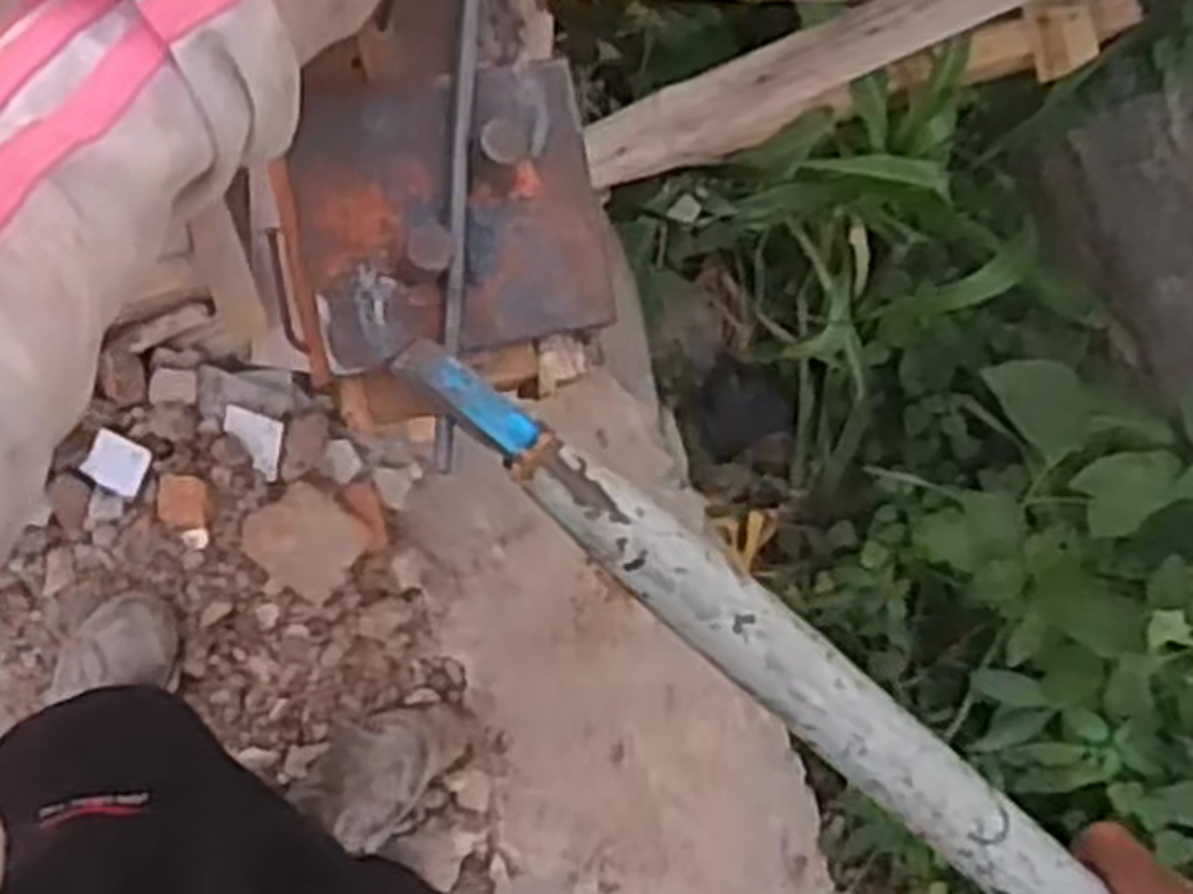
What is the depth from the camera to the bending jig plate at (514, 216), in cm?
43.3
